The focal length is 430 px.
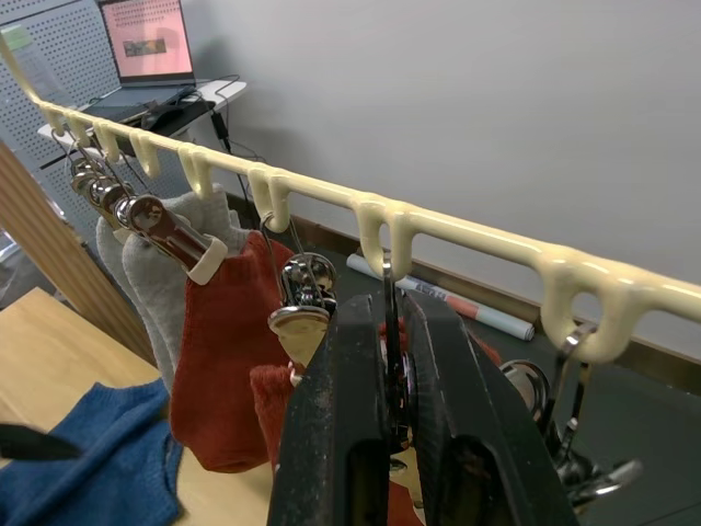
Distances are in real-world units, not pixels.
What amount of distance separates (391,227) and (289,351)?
0.184 ft

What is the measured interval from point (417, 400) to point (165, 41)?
1.36 meters

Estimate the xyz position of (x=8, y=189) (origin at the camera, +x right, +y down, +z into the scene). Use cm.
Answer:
(-32.6, -6.8, 40.1)

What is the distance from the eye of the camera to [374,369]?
0.07 metres

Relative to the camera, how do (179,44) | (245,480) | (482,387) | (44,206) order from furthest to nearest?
(179,44)
(44,206)
(245,480)
(482,387)

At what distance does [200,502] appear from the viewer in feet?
1.00

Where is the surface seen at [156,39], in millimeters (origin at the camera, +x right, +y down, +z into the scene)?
(-545, -617, 1179)

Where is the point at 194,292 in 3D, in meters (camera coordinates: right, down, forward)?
(-0.068, 0.014, 0.186)

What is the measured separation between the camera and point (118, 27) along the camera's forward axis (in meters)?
1.23

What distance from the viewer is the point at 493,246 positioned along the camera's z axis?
8.6 cm

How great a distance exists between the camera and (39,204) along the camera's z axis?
423 mm

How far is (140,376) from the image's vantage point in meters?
0.40

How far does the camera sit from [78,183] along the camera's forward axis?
195mm

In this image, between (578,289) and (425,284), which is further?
(425,284)

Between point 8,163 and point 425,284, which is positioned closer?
point 8,163

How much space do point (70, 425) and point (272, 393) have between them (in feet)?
1.07

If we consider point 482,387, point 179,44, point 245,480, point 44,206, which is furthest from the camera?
point 179,44

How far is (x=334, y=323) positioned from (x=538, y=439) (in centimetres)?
3.9

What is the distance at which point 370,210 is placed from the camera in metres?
0.10

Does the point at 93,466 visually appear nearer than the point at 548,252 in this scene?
No

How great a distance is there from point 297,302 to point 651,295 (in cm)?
8.3

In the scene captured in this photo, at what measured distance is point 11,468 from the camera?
0.33 metres
